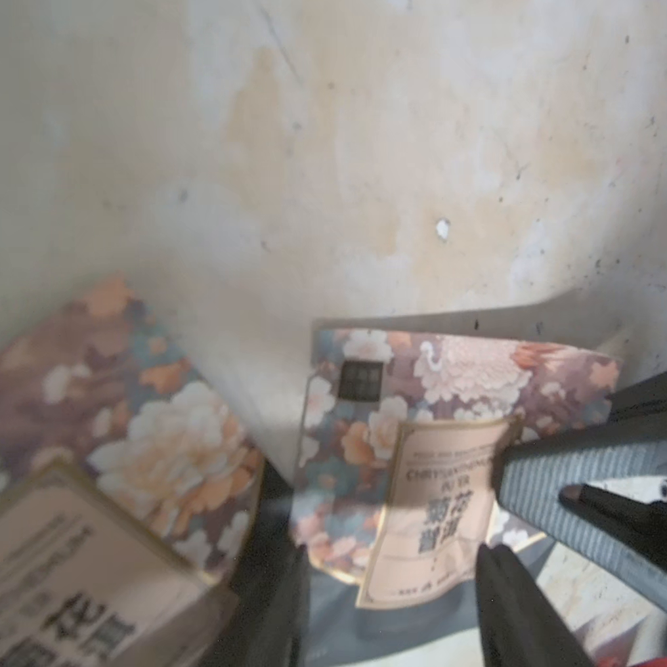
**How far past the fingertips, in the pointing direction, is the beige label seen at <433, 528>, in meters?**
0.013 meters

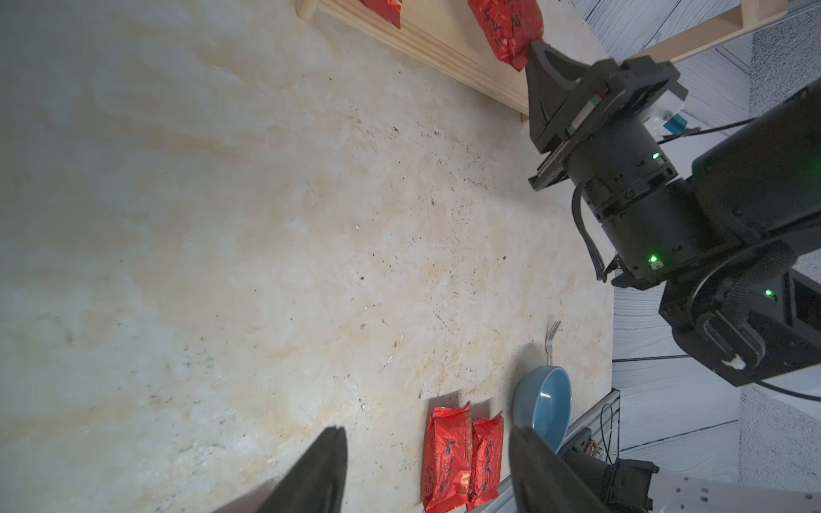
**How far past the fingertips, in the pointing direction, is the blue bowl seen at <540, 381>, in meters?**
0.211 meters

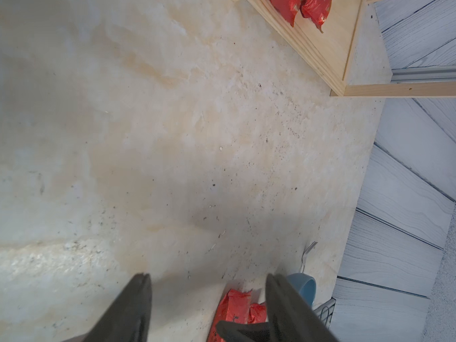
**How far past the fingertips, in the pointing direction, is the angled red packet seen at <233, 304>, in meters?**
0.121 meters

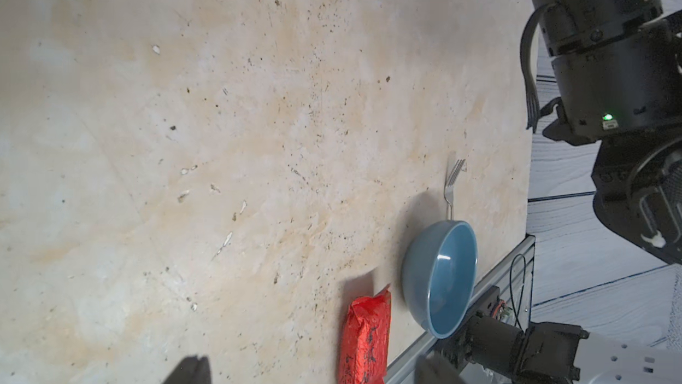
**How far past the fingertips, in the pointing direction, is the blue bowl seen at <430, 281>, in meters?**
0.201 meters

